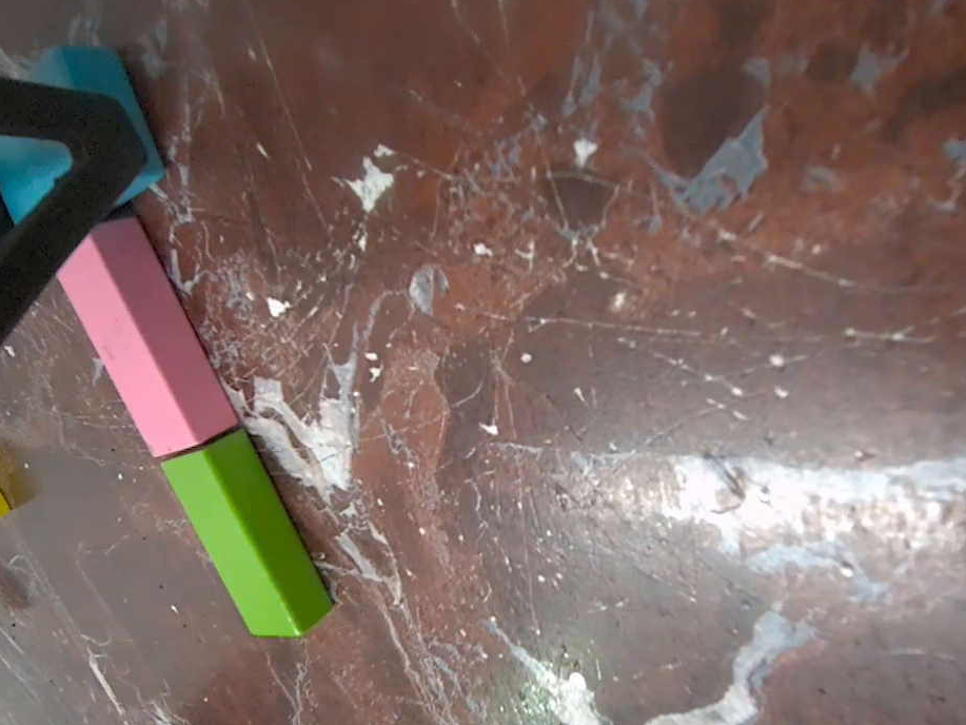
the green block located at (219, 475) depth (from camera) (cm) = 20.4
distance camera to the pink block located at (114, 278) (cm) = 19.1
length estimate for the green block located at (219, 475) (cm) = 5.9
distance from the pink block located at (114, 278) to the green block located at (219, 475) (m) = 0.056
